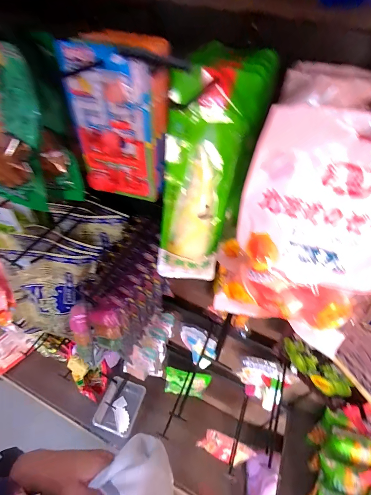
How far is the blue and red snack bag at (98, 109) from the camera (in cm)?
32.2
